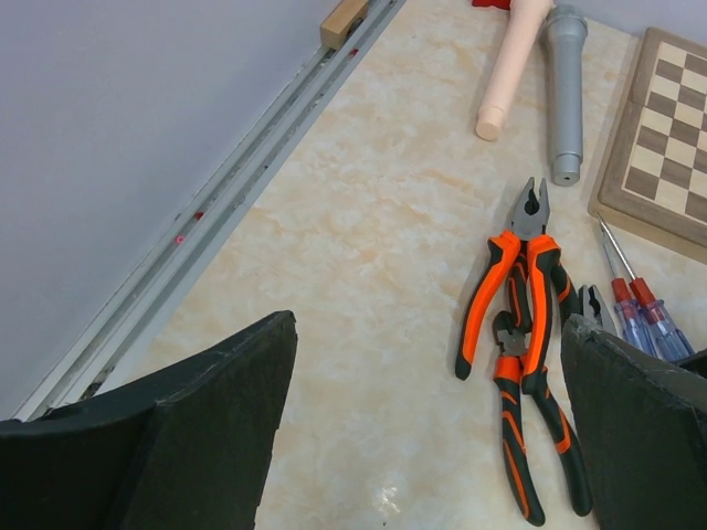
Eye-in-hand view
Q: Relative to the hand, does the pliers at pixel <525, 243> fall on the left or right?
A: right
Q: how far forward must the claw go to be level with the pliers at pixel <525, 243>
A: 19.7 cm
